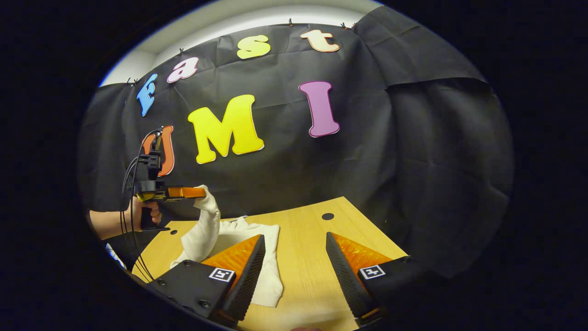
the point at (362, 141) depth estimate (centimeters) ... 71.0
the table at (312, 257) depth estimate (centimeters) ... 37.7
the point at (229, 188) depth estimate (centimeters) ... 69.1
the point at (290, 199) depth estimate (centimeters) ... 74.5
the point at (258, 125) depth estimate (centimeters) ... 63.5
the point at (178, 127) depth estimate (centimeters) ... 58.5
